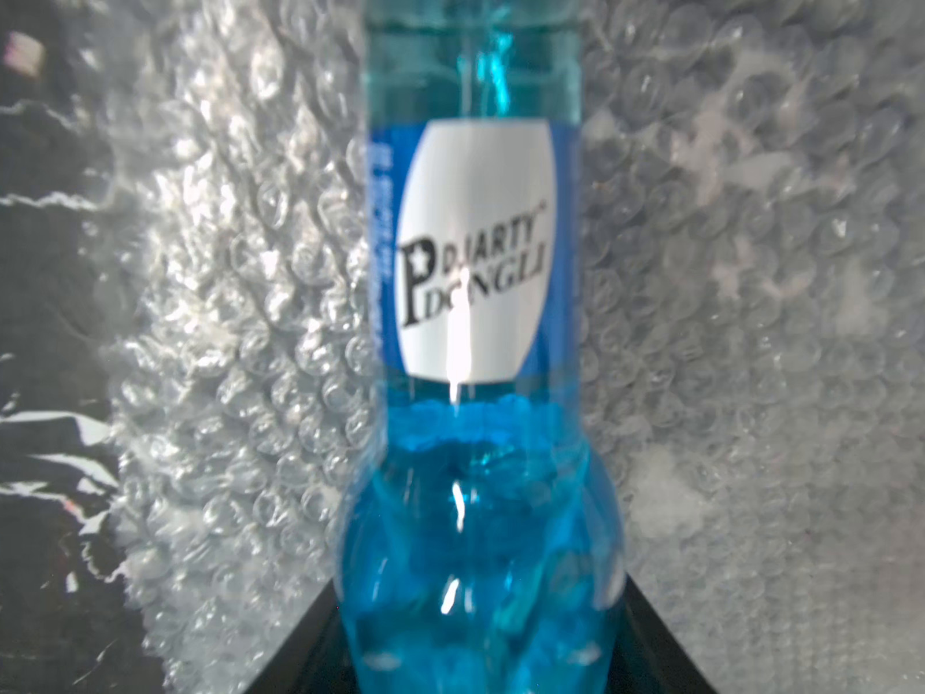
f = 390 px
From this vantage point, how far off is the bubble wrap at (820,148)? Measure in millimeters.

90

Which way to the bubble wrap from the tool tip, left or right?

right

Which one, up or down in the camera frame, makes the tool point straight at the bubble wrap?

up

